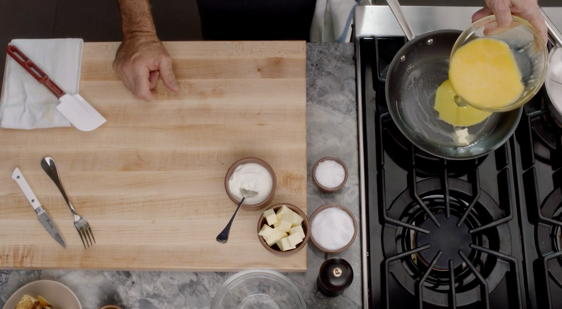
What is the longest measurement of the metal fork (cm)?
19.7 cm

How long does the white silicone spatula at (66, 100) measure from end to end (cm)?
25.5 cm

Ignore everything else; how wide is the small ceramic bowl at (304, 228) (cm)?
10.0 cm

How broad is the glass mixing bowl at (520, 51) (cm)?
16.8 cm

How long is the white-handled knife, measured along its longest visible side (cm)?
18.7 cm

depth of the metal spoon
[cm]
100.7 cm

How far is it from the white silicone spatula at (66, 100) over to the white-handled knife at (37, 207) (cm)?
23.1 cm

